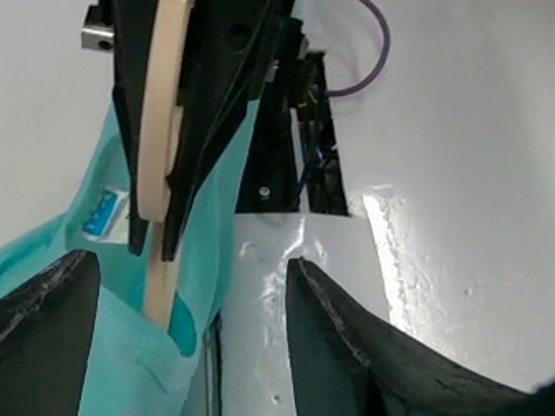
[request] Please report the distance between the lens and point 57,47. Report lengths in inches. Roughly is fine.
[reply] 27 in
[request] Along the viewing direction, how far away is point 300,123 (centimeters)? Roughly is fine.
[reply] 68 cm
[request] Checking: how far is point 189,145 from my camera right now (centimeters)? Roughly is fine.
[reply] 21 cm
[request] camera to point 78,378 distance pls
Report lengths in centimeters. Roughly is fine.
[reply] 13 cm
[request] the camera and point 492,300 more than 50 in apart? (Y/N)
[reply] N
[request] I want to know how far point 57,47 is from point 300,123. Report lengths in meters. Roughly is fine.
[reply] 0.28 m
